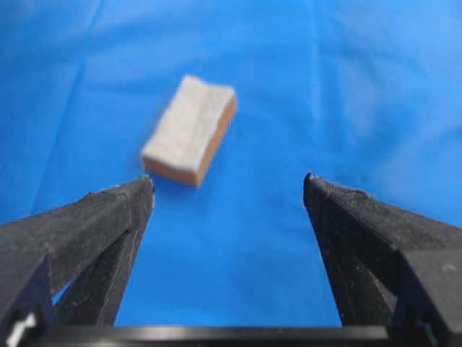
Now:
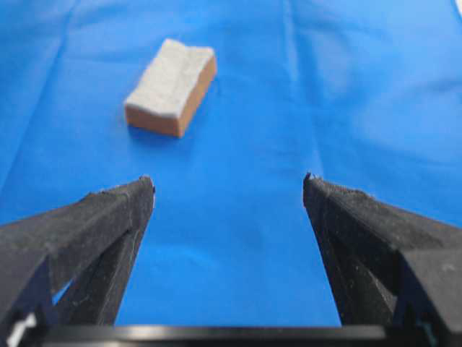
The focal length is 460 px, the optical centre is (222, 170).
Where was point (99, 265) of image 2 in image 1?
on the gripper
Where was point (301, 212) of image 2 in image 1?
[317, 279]
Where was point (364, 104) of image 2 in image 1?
[389, 151]
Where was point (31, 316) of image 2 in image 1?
on the gripper
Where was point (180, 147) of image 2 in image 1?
[197, 197]
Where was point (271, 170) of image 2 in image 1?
[289, 229]
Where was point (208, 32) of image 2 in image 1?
[230, 60]
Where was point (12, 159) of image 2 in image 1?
[30, 210]
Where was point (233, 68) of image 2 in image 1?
[254, 104]
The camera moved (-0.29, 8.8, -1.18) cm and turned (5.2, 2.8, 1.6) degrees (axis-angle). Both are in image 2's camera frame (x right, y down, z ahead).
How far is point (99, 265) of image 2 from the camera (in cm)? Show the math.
Match in image 1: it moves with the camera, so can't triangulate
Depth by eye ≈ 13.6 cm
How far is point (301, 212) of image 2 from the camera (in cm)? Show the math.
Match in image 1: (317, 279)
Lens distortion: small
Without the rotation = (317, 279) rotated by (-5.2, -2.8, -1.6) degrees = (300, 321)
Parallax in y = 321 − 212 = 109 px
Pixels from centre = 321 − 170 = 151 px
Depth = (focal length × move down − pixels from centre × move ahead) ÷ parallax = (460 × 8.8 − 151 × (-1.18)) ÷ 109 = (4048 − (-178.18)) ÷ 109 = 4226.18 ÷ 109 = 38.8 cm
